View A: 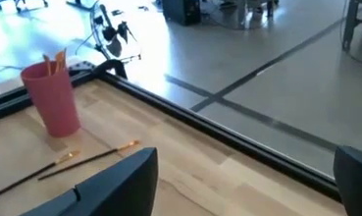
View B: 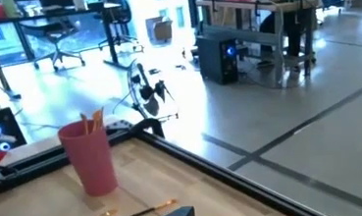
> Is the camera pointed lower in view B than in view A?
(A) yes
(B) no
B
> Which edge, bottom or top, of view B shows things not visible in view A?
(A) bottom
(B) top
B
